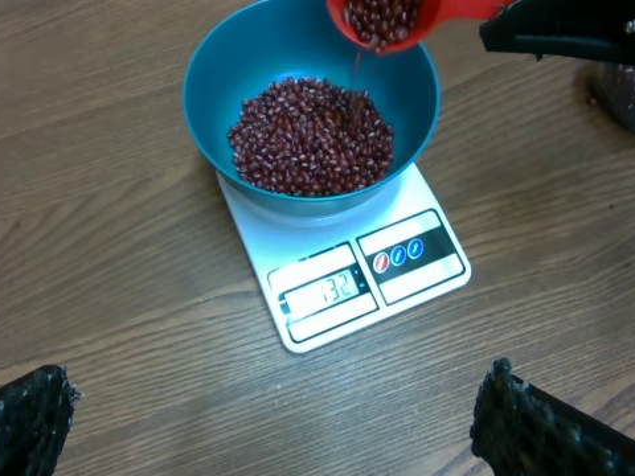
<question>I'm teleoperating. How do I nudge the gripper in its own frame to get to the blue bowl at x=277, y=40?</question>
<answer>Left by 0.3 cm, up by 6.4 cm, forward by 29.7 cm.</answer>
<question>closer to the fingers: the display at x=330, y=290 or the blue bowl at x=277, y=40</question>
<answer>The display.</answer>
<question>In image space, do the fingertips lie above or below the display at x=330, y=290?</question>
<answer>Below.</answer>
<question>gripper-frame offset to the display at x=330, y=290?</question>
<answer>Right by 3.7 cm, down by 10.1 cm, forward by 19.8 cm.</answer>
